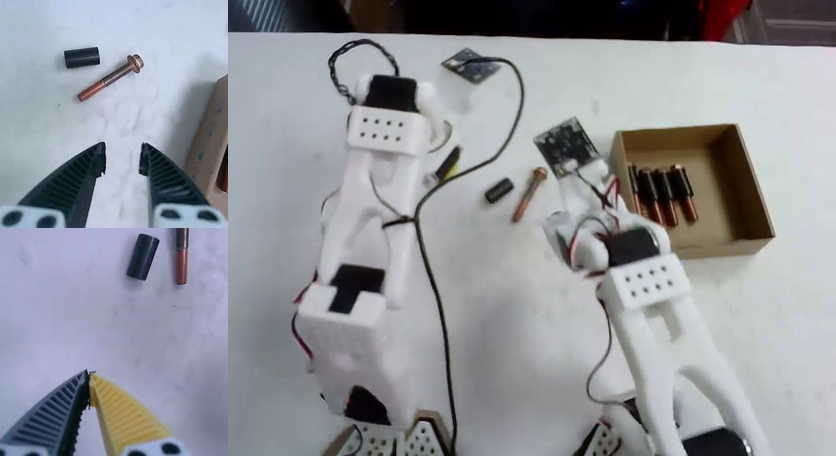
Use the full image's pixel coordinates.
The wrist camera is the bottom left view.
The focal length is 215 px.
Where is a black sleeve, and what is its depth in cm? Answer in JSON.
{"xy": [142, 257], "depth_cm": 18.3}
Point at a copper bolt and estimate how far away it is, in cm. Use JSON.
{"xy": [181, 262], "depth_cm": 18.6}
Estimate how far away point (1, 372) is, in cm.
23.6
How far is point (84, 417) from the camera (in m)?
0.24
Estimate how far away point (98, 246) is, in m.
0.19
